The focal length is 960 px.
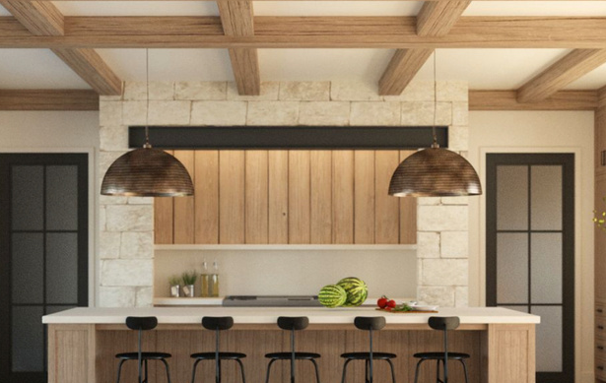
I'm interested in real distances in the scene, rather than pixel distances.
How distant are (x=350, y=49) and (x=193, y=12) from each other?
65.1 inches

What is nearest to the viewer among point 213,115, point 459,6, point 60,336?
point 459,6

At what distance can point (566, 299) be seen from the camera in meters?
9.89

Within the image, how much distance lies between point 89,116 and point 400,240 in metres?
3.39

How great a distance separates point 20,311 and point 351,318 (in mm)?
4244

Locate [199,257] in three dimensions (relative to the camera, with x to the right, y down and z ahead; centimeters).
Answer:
(-107, 68, 990)

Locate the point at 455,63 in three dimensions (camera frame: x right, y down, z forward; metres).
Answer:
(1.30, -1.09, 8.21)

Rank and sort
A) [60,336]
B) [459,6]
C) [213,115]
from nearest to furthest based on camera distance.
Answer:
[459,6] < [60,336] < [213,115]

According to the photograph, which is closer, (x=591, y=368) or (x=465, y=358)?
(x=465, y=358)

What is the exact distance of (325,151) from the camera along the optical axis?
963cm

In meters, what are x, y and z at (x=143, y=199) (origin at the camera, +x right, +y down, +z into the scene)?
(-1.49, 0.07, 8.90)

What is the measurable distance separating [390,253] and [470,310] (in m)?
2.50

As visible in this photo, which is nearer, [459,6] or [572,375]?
[459,6]

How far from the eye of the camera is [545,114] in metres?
9.92

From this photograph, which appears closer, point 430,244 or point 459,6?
point 459,6

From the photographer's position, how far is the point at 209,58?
7859 millimetres

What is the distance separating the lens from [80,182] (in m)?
9.64

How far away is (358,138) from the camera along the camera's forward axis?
8872 millimetres

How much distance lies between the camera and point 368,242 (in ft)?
32.0

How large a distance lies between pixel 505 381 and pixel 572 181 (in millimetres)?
3530

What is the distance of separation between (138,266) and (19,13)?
3549 mm

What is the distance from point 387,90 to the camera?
8.63 m

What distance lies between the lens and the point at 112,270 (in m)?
8.90
